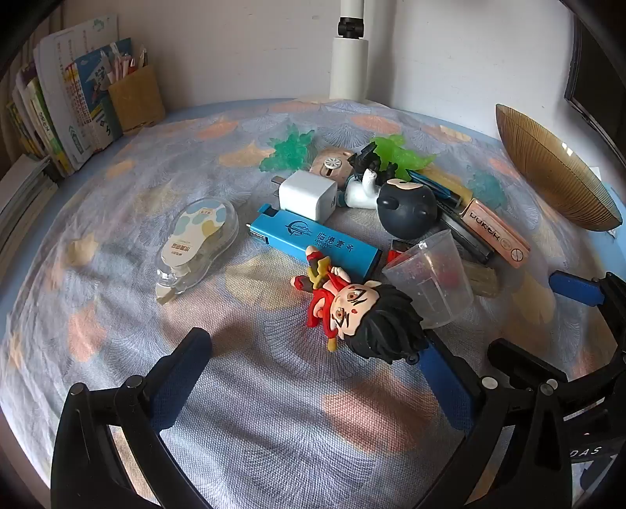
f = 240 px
The depth at the white charger at [307, 194] is 13.7 centimeters.
From the pen holder at [135, 98] to the correction tape at [196, 243] it is 39.4 centimeters.
From where the picture was taken, the blue lighter at [317, 239] is about 13.5 centimeters away.
From where the picture was taken, the point at [345, 378] is about 9.9 centimeters away.
The real-world distance between the black round toy at [407, 208] and the white charger at [307, 194] is approximately 5.8 centimeters.
The distance separating the point at [311, 306] and the red-robed figurine at [352, 309] is roughly 2.7 centimeters.
The point at [311, 306] is at a depth of 11.4 centimeters.
